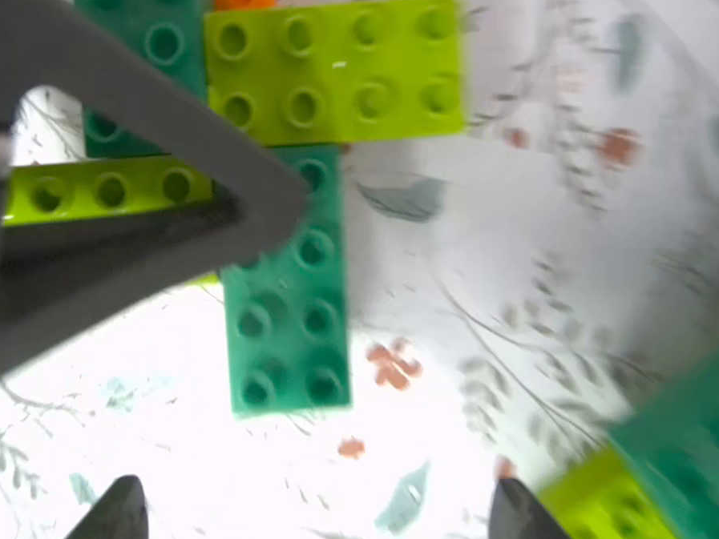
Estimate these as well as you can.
z offset the lego pinwheel at (280, 102) from point (37, 325): 2 inches
less depth (point (166, 33) vs point (366, 160)): point (166, 33)
farther from viewpoint point (280, 224) vs point (327, 488): point (327, 488)
